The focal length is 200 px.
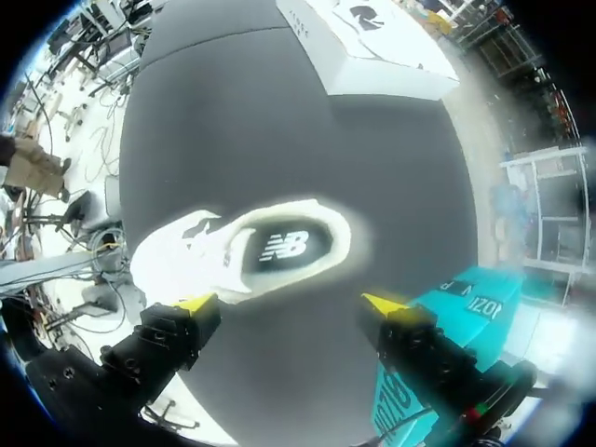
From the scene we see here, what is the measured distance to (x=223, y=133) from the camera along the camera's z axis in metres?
0.257

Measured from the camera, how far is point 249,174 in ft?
0.858

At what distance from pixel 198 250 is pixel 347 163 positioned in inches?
9.07

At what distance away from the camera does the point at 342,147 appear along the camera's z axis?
272 millimetres

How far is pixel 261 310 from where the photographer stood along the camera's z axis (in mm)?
267

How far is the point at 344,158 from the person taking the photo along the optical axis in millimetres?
272

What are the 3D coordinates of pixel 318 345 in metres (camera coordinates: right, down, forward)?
(0.044, 0.194, 0.276)

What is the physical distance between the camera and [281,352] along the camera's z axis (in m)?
0.271

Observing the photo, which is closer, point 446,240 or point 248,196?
point 248,196

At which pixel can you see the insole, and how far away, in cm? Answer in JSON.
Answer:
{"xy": [285, 246], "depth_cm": 22.0}

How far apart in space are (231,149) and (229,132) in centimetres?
2.9

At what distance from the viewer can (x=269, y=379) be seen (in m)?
0.270

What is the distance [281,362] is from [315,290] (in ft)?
0.477

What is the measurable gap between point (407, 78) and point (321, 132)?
7.57 inches

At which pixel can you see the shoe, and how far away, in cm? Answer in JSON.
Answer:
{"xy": [237, 254], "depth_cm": 15.3}

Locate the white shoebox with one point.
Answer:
(372,47)

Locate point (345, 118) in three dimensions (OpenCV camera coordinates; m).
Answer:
(0.086, -0.171, 0.272)

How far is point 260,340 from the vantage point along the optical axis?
10.53 inches

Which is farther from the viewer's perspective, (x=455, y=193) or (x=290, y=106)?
(x=455, y=193)
